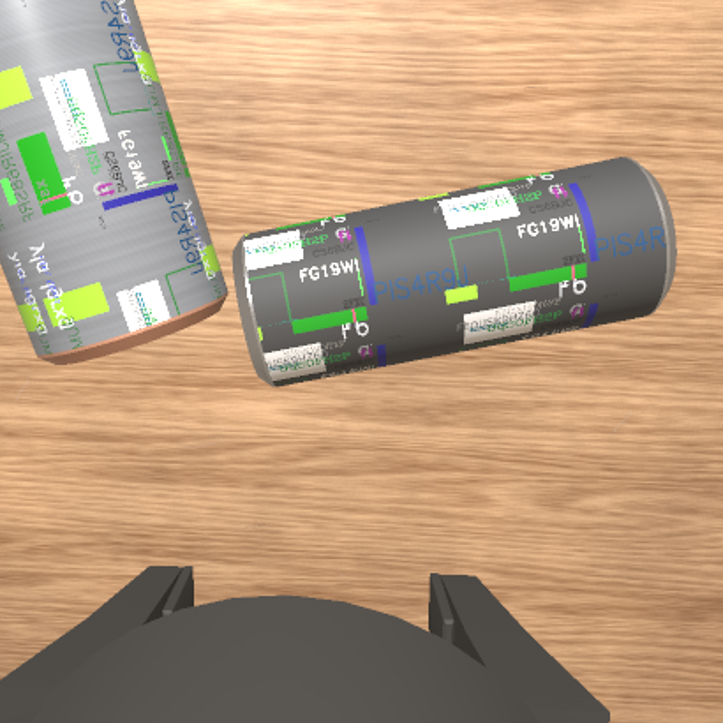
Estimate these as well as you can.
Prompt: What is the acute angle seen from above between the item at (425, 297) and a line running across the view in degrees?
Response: 10

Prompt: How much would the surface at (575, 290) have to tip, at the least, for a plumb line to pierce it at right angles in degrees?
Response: 20

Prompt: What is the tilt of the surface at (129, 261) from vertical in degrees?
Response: 67

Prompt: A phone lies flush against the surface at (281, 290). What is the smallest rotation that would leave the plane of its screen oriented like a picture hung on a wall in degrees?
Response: 70

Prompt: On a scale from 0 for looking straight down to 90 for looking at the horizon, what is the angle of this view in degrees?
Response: 14

